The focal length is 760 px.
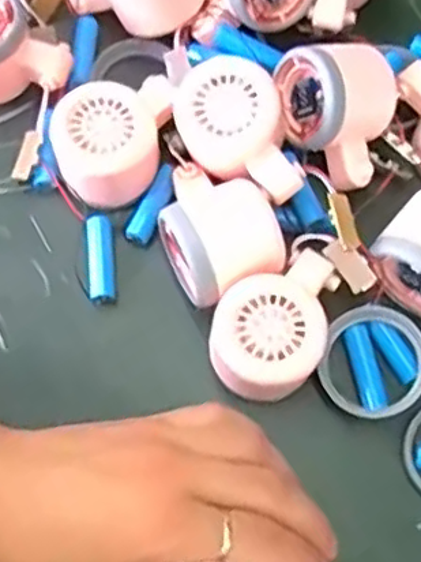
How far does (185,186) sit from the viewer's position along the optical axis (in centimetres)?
43.8

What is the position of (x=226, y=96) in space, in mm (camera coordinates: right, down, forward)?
(9, -100, 406)

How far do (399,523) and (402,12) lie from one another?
326 mm

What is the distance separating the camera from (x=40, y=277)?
0.443 metres

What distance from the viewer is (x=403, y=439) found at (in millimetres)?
418

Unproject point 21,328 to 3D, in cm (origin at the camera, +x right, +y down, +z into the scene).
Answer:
(-10.7, 2.6, 43.0)

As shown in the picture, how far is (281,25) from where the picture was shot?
18.58 inches

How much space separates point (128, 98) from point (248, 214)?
97 millimetres

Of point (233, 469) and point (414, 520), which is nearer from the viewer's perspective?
point (233, 469)

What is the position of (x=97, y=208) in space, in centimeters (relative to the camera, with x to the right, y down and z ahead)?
(-6.6, -4.3, 44.3)

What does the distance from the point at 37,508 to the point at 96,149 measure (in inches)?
7.43

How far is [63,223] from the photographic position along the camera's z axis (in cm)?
45.5

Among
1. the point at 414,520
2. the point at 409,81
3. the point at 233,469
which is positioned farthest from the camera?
the point at 409,81

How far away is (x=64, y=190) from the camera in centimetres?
45.5

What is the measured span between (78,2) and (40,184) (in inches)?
4.93

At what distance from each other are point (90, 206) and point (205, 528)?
0.206 m

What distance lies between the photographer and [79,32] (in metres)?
0.476

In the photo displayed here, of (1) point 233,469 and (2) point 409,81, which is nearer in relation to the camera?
(1) point 233,469

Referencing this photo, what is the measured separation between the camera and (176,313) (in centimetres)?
43.9

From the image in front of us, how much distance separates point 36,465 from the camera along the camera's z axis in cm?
33.2

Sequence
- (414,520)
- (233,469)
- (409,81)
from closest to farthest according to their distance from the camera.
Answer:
(233,469)
(414,520)
(409,81)

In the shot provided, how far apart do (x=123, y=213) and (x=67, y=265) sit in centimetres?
4.5
